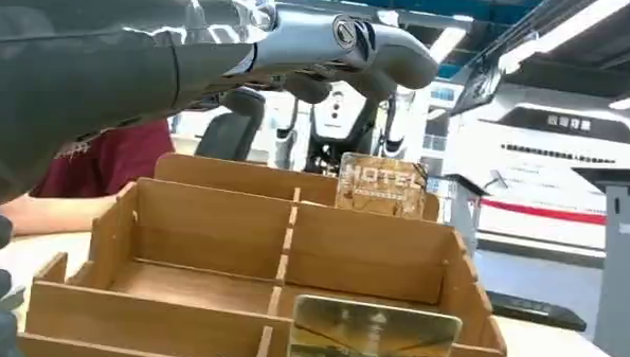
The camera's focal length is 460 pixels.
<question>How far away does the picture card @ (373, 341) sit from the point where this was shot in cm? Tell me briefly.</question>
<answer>The camera sees the picture card @ (373, 341) at a depth of 12.8 centimeters.</answer>
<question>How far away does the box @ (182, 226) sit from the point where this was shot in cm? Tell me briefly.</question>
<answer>The camera sees the box @ (182, 226) at a depth of 24.1 centimeters.</answer>
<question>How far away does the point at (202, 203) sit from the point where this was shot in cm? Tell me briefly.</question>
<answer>The camera sees the point at (202, 203) at a depth of 24.0 centimeters.</answer>
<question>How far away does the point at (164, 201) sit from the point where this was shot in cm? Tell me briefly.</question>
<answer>The camera sees the point at (164, 201) at a depth of 24.0 centimeters.</answer>
